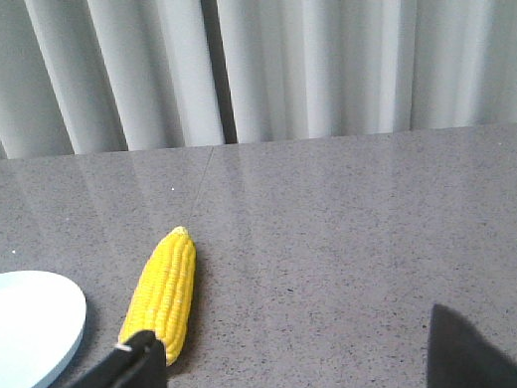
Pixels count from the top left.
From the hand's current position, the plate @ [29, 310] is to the left.
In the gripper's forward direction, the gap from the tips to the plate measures 307 millimetres.
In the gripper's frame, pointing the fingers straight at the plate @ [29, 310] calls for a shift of 250 millimetres to the left and 165 millimetres down.
